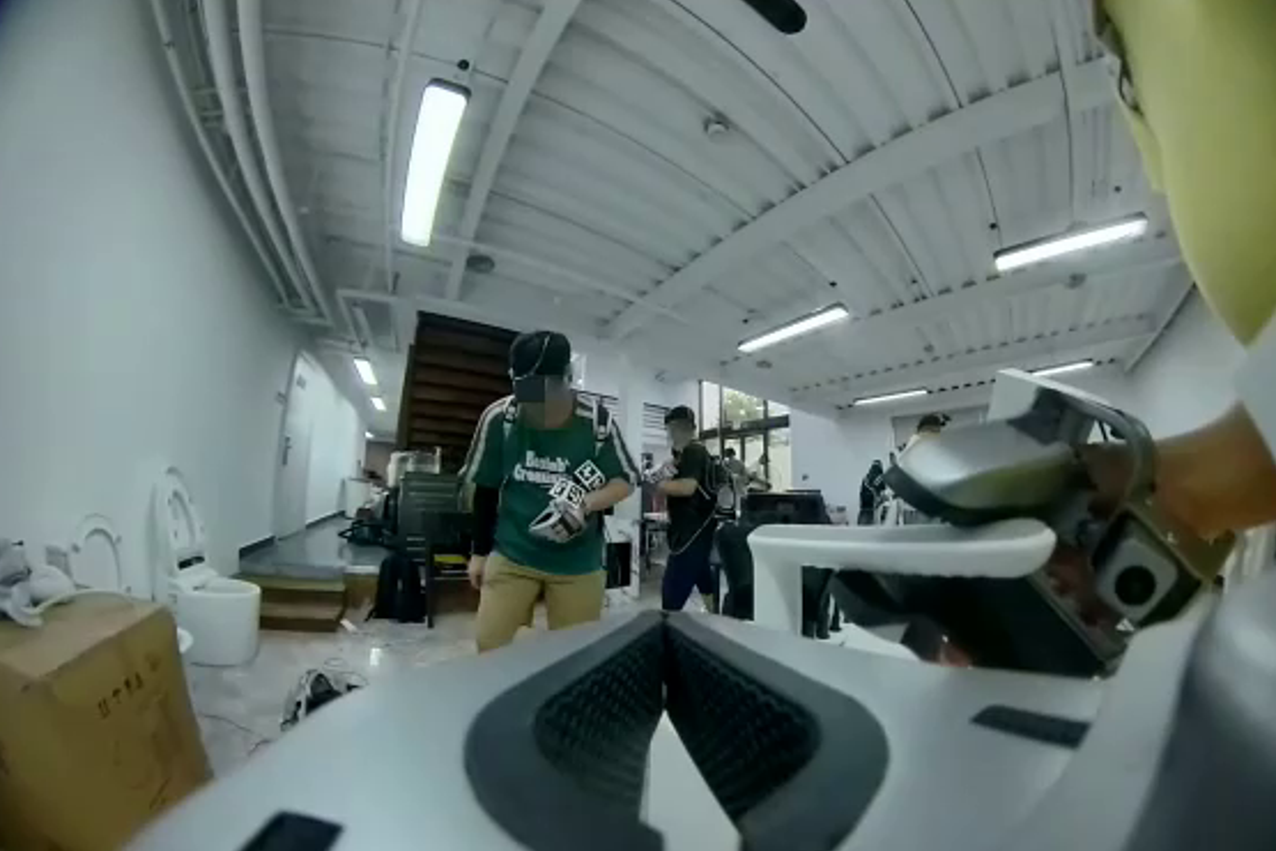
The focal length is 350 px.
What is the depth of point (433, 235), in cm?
180.0
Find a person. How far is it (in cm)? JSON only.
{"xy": [536, 491], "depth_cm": 111.3}
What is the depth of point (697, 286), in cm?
266.6
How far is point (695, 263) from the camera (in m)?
2.524
